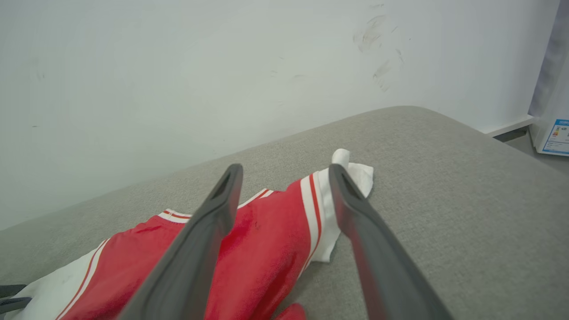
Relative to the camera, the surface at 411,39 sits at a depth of 0.502 metres.
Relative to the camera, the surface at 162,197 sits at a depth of 0.346 metres.
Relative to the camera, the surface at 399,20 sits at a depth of 0.479 metres.
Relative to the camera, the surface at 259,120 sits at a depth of 0.559 metres.
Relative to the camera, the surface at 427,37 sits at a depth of 0.504 metres.
